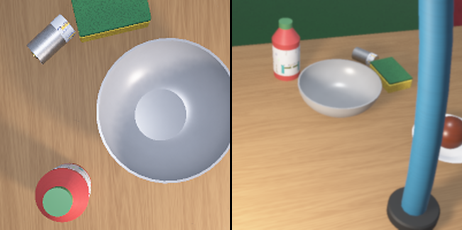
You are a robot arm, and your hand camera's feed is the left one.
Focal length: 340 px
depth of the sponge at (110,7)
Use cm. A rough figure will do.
~47 cm
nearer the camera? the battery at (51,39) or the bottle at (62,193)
the bottle
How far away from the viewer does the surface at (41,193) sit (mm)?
~362 mm
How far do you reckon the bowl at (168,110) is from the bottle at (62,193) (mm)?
~214 mm
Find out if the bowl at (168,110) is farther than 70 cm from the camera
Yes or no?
no
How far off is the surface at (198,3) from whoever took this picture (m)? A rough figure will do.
~0.50 m
